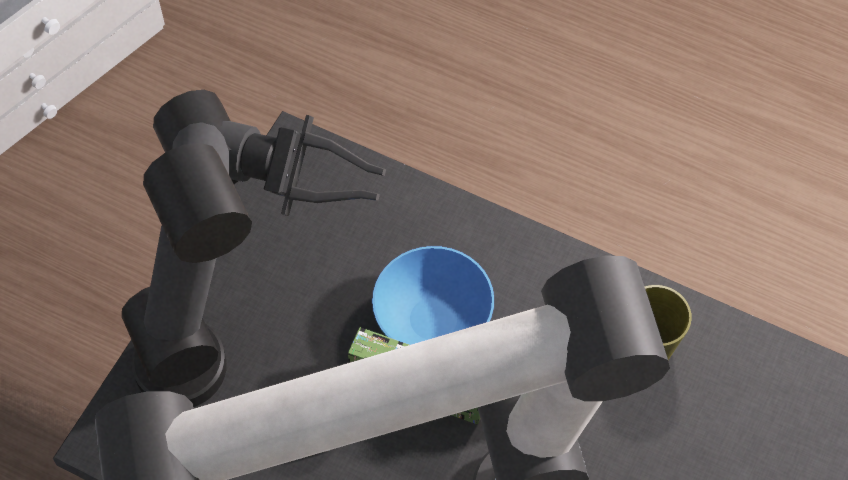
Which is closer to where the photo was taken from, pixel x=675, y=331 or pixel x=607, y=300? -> Pixel x=607, y=300.
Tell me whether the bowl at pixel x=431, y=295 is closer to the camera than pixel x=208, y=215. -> Nope.
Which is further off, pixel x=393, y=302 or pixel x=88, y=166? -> Pixel x=88, y=166.
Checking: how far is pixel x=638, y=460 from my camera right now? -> 2.18 metres.
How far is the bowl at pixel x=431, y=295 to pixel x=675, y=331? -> 0.34 metres.
